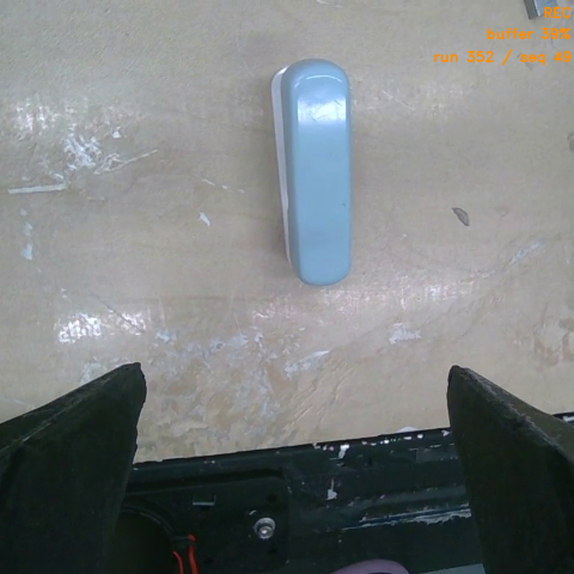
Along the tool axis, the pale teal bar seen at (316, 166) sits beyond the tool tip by 11cm.
